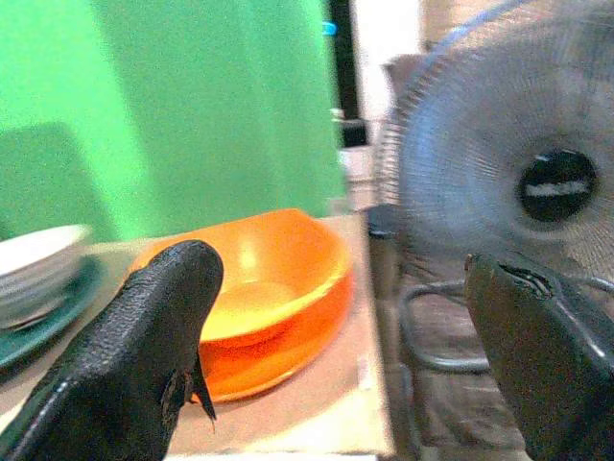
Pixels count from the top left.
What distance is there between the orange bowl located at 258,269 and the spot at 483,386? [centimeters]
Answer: Around 42.2 centimeters.
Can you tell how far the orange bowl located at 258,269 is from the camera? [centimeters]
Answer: Around 37.9 centimeters.
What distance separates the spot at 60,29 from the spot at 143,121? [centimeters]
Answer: Around 12.9 centimeters.
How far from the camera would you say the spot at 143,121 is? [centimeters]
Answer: Around 47.5 centimeters.
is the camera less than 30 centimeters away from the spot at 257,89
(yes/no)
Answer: No.
